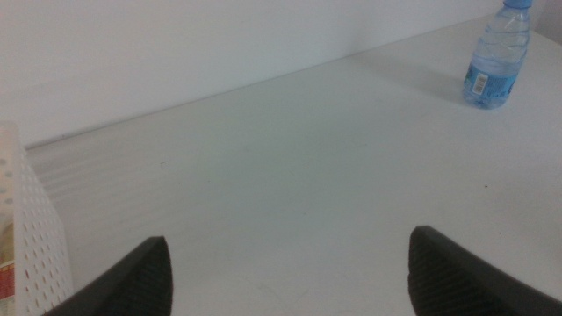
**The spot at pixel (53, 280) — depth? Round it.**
36 cm, roughly.

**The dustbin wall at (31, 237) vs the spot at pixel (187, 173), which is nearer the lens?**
The dustbin wall at (31, 237) is the nearer one.

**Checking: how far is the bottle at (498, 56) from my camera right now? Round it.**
Maybe 52 cm.

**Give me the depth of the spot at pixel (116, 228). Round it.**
Looks like 47 cm.

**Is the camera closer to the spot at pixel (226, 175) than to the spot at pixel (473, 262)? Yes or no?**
no

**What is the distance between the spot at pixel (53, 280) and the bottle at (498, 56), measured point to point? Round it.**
My estimate is 57 cm.

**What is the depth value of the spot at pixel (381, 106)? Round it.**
62 cm or so.

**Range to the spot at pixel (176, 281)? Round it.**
About 42 cm from the camera.

